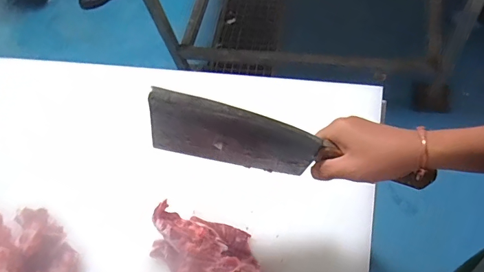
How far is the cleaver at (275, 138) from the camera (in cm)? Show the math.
Edges: (150, 116), (431, 183)
Actual size ≈ 35.7 cm
Size in pixels = sqrt((431 - 150)^2 + (183 - 116)^2) = 289 px
Focal length ≈ 400 px
Depth = focal length * actual size / size in pixels = 400 * 35.7 / 289 = 49.4 cm
